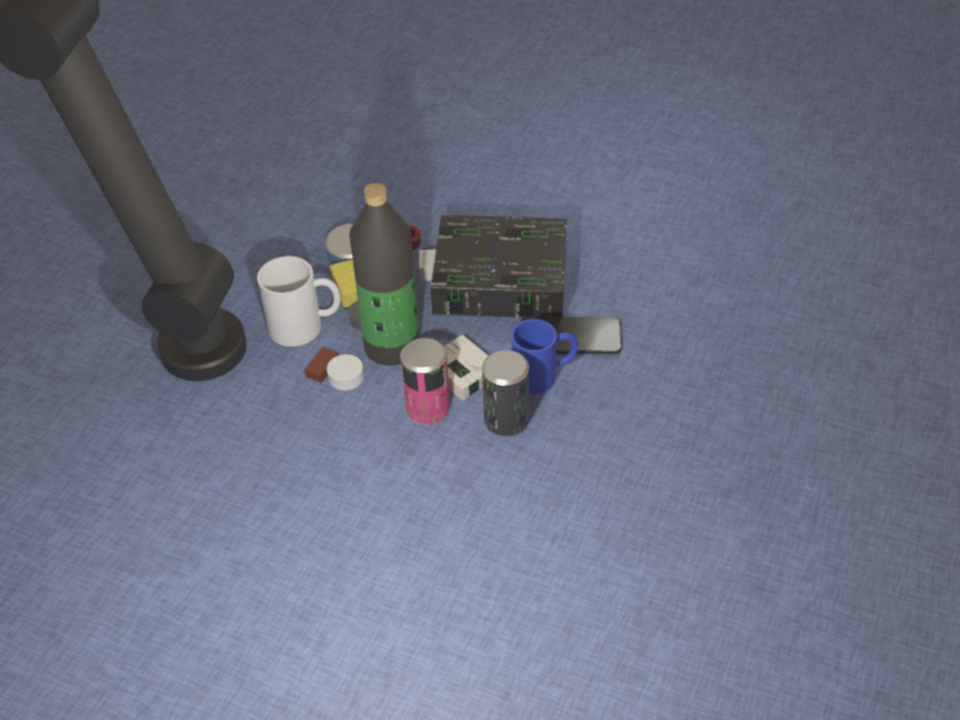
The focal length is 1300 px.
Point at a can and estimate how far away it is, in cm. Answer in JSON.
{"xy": [505, 393], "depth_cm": 181.7}
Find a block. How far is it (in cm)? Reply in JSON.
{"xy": [426, 264], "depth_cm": 210.7}
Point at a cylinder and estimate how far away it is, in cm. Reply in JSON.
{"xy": [345, 372], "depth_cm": 195.8}
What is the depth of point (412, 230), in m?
2.186
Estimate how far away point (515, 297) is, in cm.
202.6
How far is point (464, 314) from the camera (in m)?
2.062
